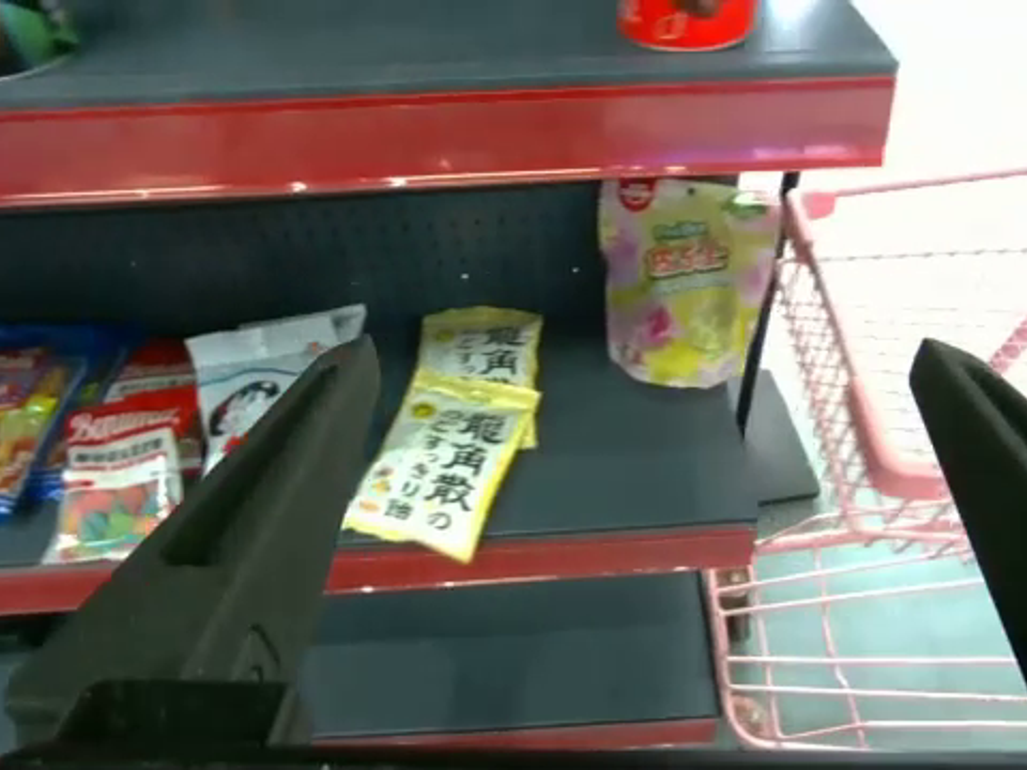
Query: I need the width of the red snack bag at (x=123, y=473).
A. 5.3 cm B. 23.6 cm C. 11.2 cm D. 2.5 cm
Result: C.
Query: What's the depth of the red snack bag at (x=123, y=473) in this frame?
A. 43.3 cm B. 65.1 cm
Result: B.
